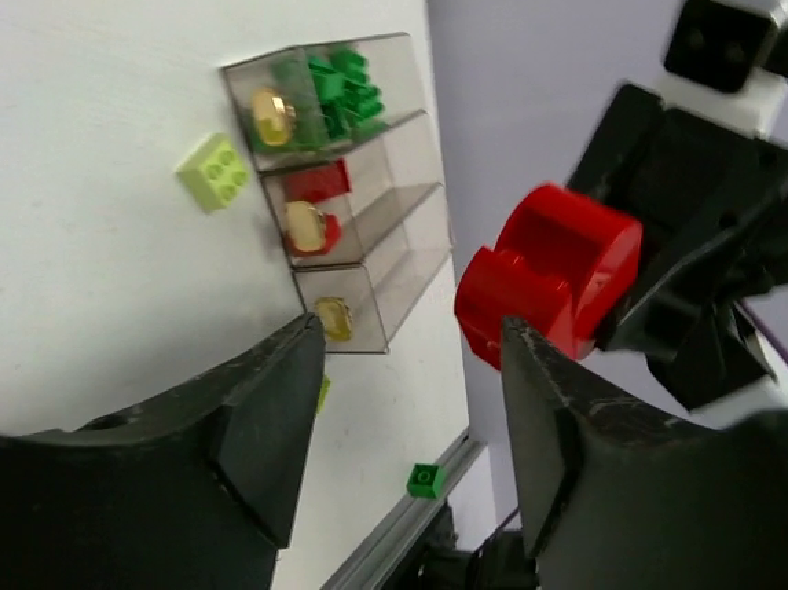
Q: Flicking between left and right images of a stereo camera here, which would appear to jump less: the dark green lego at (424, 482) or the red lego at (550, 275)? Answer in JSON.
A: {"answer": "the dark green lego"}
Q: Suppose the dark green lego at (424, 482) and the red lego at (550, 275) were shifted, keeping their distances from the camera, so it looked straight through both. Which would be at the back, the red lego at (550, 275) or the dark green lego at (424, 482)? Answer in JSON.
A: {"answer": "the dark green lego"}
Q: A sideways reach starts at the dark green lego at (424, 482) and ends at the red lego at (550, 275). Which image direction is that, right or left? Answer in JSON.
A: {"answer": "right"}
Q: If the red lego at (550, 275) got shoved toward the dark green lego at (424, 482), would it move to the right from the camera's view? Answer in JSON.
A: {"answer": "no"}
